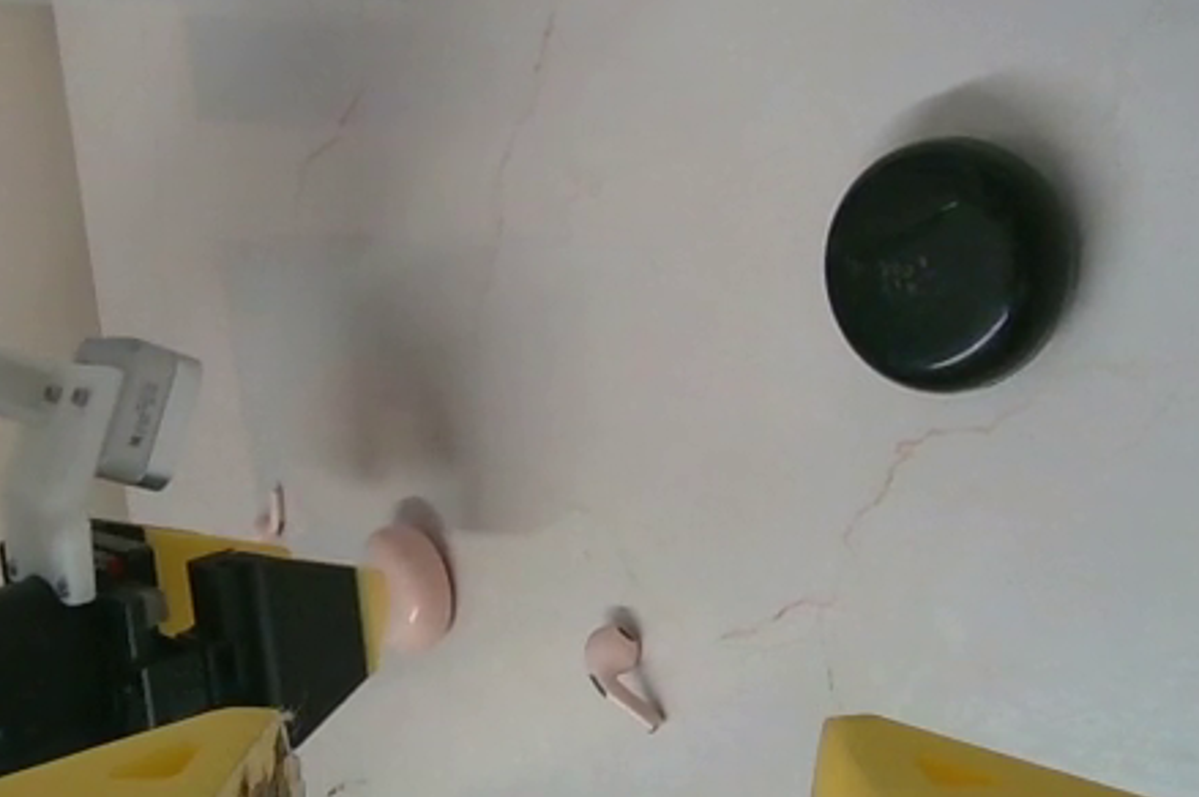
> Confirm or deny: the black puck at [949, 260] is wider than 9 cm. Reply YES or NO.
NO
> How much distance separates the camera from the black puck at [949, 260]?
I'd estimate 7.8 in.
